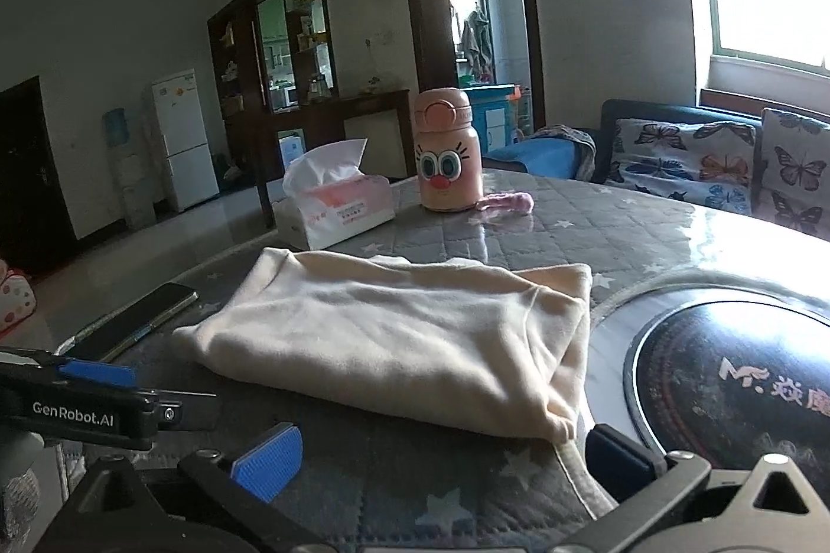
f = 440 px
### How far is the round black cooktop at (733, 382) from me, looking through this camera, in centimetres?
Around 23.4 cm.

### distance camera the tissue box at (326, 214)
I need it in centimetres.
Approximately 46.0 cm.

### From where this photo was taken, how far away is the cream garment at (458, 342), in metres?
Maybe 0.260 m.

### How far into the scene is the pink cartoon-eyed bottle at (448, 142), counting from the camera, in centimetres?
The pink cartoon-eyed bottle at (448, 142) sits about 48.9 cm away.

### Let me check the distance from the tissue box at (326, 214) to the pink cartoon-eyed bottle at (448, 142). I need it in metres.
Straight line: 0.166 m.

